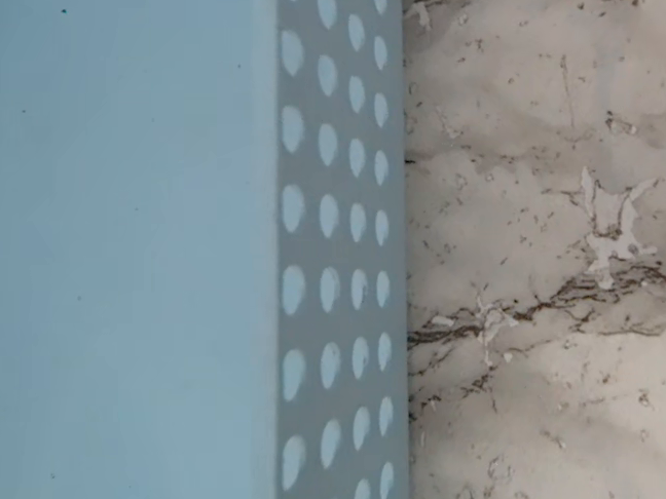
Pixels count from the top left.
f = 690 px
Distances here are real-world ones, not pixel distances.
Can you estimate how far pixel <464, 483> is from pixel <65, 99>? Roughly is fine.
18 centimeters
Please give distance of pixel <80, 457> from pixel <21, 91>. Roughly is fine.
12 centimeters
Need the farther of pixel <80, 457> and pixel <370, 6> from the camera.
pixel <80, 457>
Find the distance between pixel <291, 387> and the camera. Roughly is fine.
14 centimeters
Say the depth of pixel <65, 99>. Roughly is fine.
27 centimeters
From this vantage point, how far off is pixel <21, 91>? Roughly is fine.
27 centimeters
